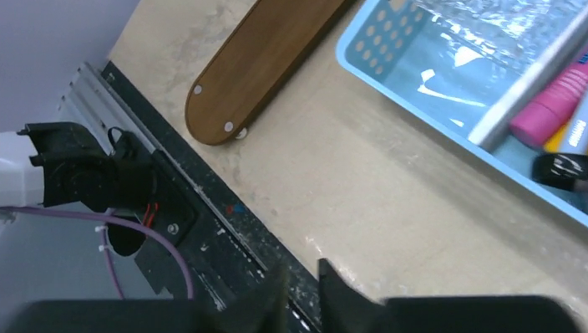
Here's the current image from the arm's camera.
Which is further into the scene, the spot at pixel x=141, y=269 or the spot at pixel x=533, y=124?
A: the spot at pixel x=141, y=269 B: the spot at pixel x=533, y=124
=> A
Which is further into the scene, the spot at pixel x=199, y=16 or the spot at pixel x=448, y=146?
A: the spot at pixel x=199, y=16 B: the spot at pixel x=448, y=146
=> A
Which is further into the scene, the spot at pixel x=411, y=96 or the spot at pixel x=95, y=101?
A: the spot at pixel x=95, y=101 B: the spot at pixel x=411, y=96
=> A
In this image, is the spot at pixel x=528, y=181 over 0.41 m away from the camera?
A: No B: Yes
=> A
